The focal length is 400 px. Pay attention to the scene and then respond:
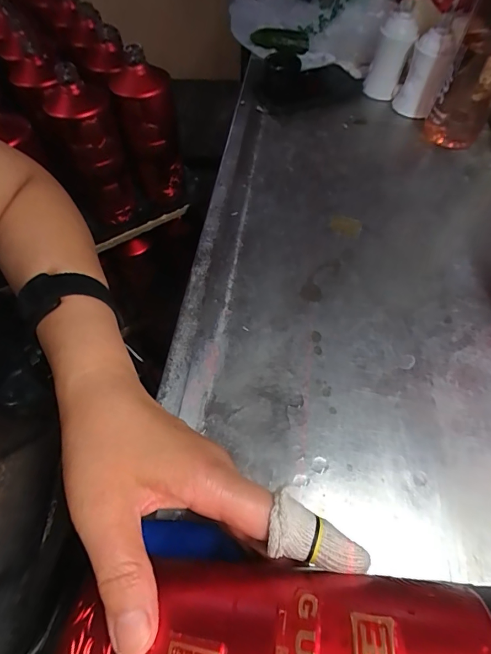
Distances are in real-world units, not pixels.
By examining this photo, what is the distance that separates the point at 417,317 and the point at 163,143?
0.442 meters

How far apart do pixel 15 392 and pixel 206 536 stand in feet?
0.529

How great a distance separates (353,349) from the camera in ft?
1.244

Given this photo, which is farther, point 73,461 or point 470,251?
point 470,251

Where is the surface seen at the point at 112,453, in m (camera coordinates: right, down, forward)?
(-0.063, 0.060, 0.188)

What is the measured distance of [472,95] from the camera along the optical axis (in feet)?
1.929

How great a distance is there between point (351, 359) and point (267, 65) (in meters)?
0.602

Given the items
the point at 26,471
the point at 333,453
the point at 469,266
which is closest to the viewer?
the point at 26,471

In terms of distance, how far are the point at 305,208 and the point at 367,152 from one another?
16.7cm

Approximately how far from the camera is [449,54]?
0.581 meters

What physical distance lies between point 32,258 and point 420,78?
2.175 ft

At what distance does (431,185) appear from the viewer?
556mm

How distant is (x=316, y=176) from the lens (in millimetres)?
541

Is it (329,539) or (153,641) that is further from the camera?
(329,539)

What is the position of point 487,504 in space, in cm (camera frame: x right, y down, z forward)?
(18.8, 13.8, 30.8)

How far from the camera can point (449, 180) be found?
0.563 m

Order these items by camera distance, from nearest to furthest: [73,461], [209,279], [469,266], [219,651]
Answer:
[219,651]
[73,461]
[209,279]
[469,266]

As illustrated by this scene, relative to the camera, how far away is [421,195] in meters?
0.542

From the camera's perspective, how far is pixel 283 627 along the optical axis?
15.7 cm

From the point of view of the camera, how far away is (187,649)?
15.9cm

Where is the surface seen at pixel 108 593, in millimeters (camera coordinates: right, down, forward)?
(-57, 111, 165)

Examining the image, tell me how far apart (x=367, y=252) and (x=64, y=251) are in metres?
0.331
